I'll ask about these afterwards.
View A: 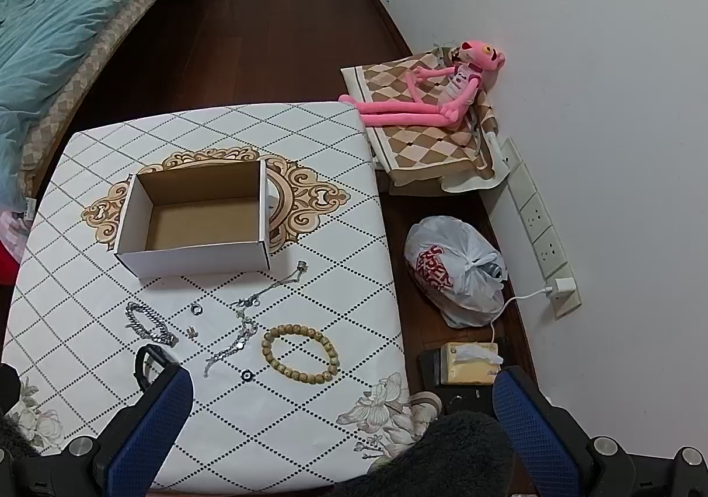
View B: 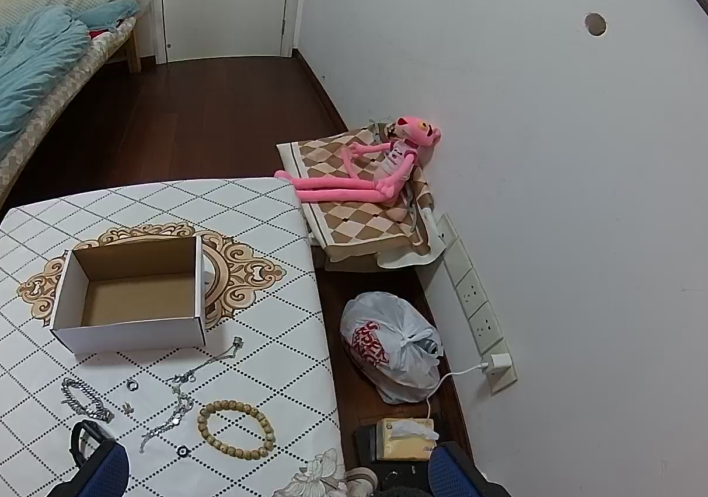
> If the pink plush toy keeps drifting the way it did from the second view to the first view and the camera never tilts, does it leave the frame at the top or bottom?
top
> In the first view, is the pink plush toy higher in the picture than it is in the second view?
yes
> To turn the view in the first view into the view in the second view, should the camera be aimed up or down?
up
